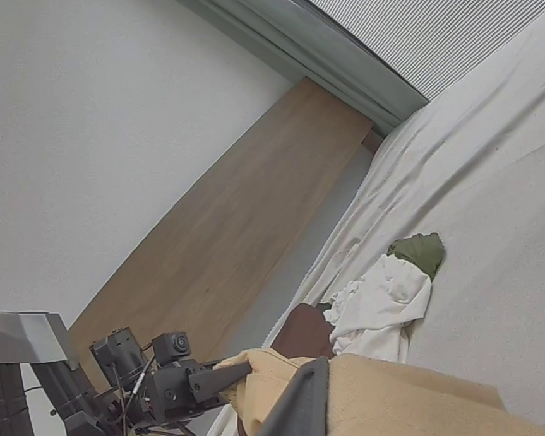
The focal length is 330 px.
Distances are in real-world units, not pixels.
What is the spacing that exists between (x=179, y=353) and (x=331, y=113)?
4.062 feet

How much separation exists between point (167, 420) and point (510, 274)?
15.61 inches

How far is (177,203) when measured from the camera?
1.09 meters

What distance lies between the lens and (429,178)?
26.90 inches

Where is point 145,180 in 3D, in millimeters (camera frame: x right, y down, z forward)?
(-449, -125, 1133)

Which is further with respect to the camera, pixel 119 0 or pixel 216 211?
pixel 119 0

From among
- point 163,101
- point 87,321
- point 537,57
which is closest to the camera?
point 537,57

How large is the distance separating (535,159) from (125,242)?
110.5cm

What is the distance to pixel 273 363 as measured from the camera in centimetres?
27.2

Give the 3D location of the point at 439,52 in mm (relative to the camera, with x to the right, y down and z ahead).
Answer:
(624, -637, 1049)

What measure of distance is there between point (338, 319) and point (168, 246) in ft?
2.10

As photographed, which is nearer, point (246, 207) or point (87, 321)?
point (87, 321)

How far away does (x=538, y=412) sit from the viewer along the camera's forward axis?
18.7 cm

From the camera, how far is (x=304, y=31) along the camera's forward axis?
1183 millimetres

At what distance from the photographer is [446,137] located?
2.416 ft

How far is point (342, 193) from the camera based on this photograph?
1.32 m

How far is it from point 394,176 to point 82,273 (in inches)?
39.80

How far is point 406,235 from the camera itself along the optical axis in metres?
0.62

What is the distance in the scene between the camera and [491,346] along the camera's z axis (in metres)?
0.28

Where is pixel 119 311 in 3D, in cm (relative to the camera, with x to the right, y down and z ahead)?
(-45.8, 27.7, 93.5)

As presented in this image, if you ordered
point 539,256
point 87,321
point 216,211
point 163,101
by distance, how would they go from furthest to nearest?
1. point 163,101
2. point 216,211
3. point 87,321
4. point 539,256

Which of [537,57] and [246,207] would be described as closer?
[537,57]

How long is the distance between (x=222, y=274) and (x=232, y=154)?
43.5cm
